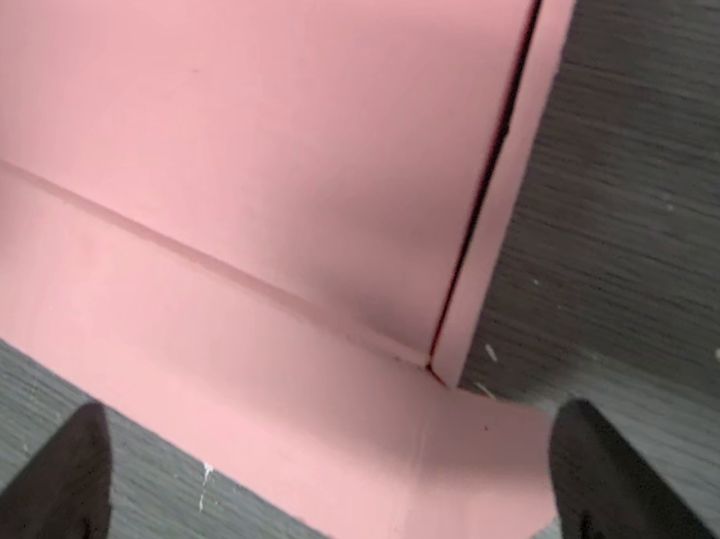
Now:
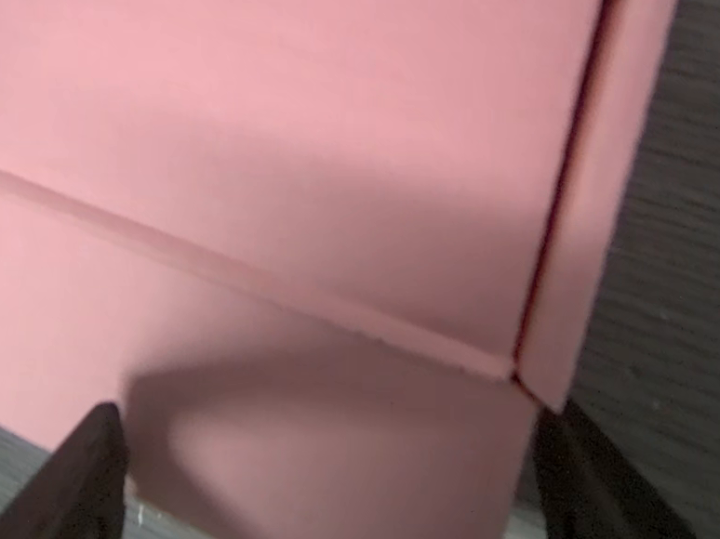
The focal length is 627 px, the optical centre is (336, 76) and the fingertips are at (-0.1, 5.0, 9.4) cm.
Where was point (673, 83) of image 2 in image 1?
[599, 189]
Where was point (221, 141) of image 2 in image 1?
[255, 202]
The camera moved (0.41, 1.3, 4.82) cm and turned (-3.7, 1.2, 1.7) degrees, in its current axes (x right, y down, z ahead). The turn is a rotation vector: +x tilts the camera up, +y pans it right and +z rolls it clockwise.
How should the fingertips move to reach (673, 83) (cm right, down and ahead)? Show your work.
Same point in image 1: (599, 189)
Lens distortion: small
Without the rotation = (599, 189) rotated by (3.7, -1.2, -1.7) degrees = (584, 139)
Shift in x = 584 - 673 = -89 px
Pixels from centre = 584 - 336 = 248 px
Depth = (focal length · move right - pixels from centre · move ahead) / shift = (627 · 0.41 - 248 · 4.82) / (-89) = (257.07 - 1195.36) / (-89) = -938.29 / (-89) = 10.5 cm
Right of the camera = (x - centre x) · depth / focal length = (673 - 336) · 10.5 / 627 = 5.6 cm
Down from the camera = (y - centre y) · depth / focal length = (83 - 76) · 10.5 / 627 = 0.1 cm
Offset = (right, down, depth) - fingertips = (5.6, 0.1, 10.5) - (-0.1, 5.0, 9.4) = (5.7, -4.9, 1.1) cm
Between the fingers? no
